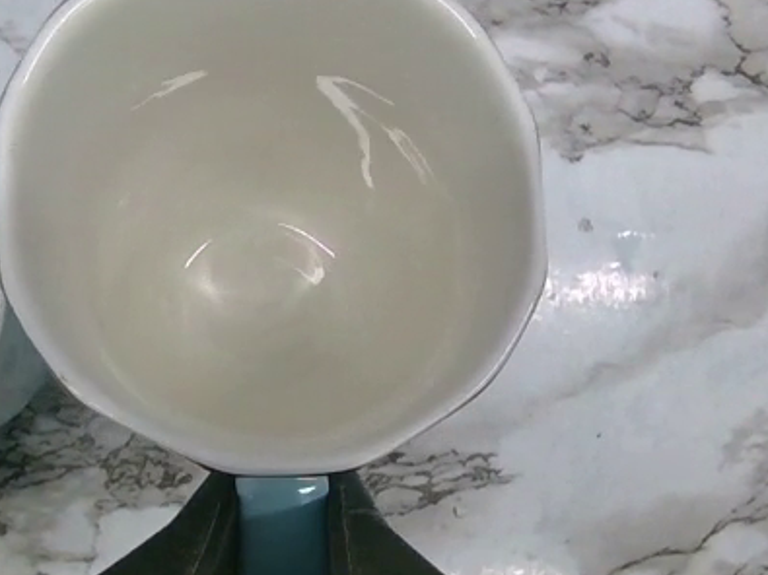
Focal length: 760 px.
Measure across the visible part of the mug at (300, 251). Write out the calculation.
Real span ≈ 8.1 cm
Opposite edges: (87, 402), (519, 98)
Span in the image = √((519 − 87)² + (402 − 98)²) = 528 px
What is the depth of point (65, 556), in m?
0.224
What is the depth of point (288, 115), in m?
0.134
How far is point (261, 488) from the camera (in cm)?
12.5
